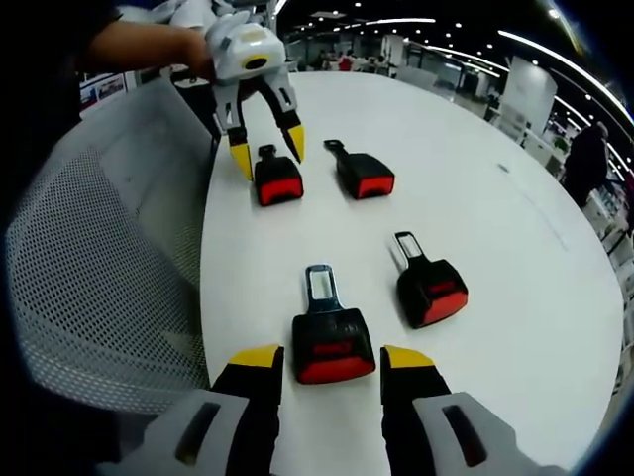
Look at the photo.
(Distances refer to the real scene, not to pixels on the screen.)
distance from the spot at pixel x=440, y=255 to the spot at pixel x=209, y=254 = 0.235 m
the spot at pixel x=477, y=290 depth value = 0.168 m
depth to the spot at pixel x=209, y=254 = 0.189 m
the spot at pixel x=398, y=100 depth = 0.614 m
